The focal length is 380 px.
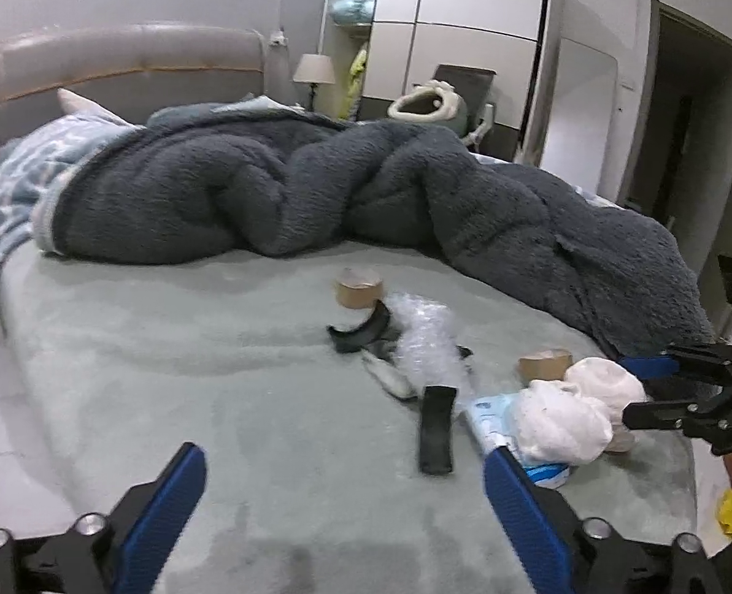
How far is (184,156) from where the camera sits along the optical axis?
345 mm

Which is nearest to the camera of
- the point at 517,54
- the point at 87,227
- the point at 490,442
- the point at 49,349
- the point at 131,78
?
the point at 490,442

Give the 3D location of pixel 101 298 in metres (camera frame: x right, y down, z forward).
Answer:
(-0.267, -0.006, 0.316)

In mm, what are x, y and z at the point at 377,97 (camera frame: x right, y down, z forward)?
(92, -1370, 2317)

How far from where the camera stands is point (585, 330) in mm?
374

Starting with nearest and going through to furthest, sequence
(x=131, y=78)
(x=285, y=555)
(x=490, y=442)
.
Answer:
(x=285, y=555) < (x=490, y=442) < (x=131, y=78)

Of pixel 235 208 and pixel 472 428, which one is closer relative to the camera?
pixel 472 428

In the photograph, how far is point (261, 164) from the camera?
0.432 m

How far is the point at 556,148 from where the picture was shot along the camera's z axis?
2.144m

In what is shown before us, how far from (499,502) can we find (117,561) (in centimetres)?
10.3

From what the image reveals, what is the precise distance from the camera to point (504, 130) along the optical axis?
193.6 cm

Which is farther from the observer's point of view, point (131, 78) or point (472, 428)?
point (131, 78)

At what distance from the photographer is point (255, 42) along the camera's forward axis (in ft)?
5.806

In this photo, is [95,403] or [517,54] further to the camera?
[517,54]

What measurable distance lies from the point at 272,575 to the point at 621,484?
0.238 metres

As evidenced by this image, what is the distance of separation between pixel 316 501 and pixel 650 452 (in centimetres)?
27.1

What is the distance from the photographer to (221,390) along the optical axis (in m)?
0.237

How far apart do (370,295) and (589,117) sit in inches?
97.80

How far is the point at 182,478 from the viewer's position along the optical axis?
8.5 cm

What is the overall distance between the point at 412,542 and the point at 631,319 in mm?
300

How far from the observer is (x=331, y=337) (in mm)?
290

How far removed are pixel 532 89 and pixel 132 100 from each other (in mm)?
2037

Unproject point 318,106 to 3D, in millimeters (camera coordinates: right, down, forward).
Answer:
(-313, -1354, 2413)
